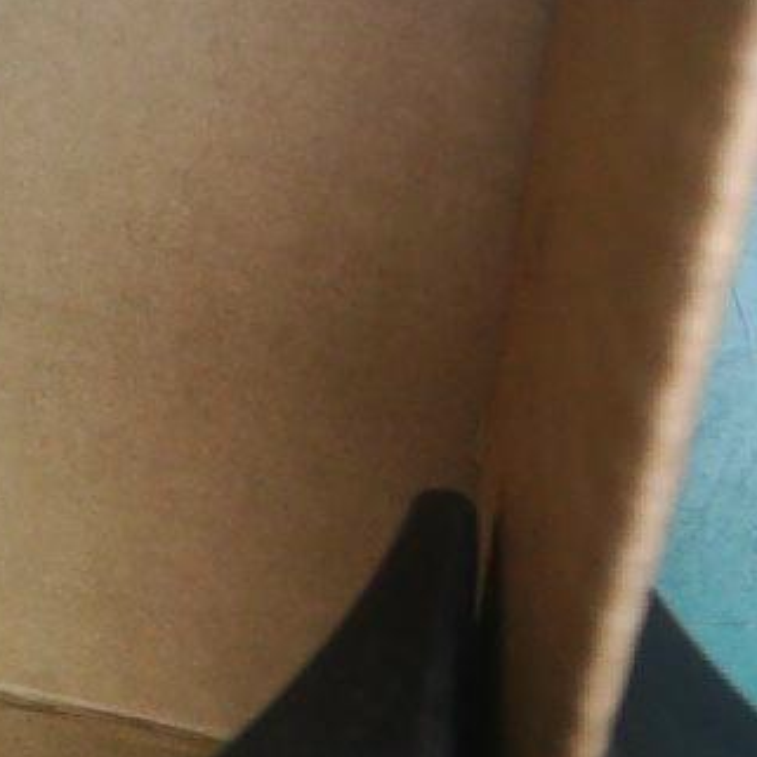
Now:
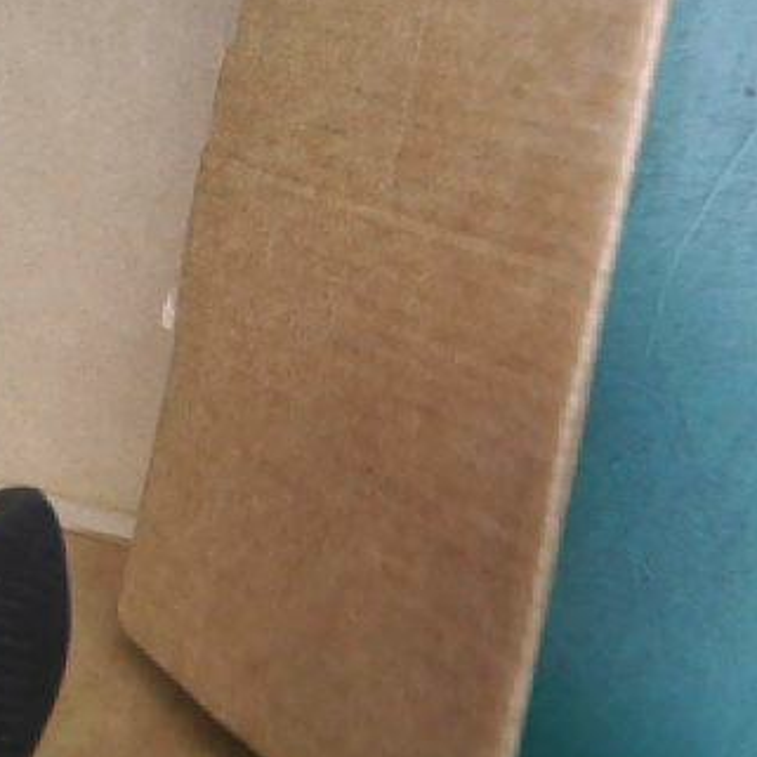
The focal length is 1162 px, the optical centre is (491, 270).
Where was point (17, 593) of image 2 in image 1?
on the gripper
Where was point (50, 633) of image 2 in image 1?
on the gripper
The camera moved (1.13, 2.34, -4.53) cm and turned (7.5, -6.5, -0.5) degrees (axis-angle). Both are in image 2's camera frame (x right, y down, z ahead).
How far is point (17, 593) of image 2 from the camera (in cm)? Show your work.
Same point in image 1: it moves with the camera, so can't triangulate
Depth by eye ~ 11.0 cm
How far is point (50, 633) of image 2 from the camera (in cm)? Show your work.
Same point in image 1: it moves with the camera, so can't triangulate
Depth by eye ~ 11.8 cm
